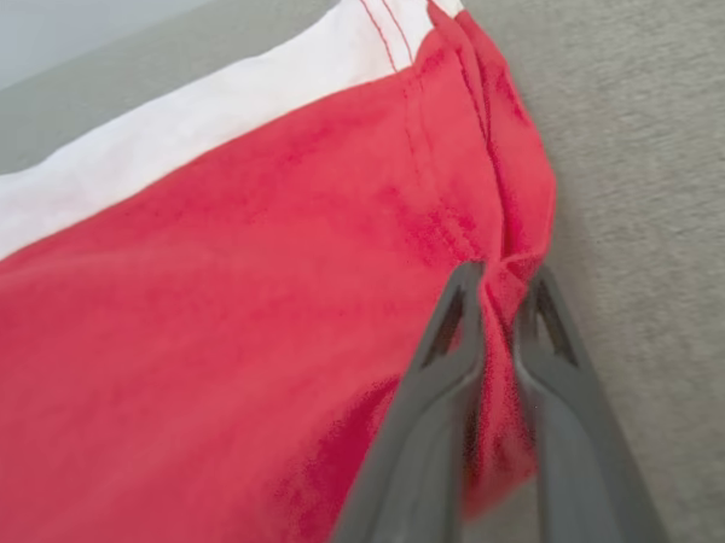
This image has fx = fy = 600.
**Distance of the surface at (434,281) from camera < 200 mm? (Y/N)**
Y

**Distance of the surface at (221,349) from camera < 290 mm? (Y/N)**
Y

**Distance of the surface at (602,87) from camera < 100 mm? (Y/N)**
N

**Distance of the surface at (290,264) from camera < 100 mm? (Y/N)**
N

